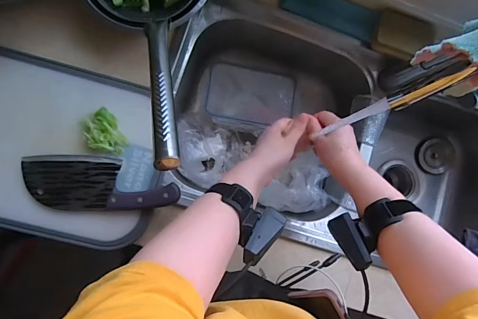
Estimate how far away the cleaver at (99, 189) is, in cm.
54.6
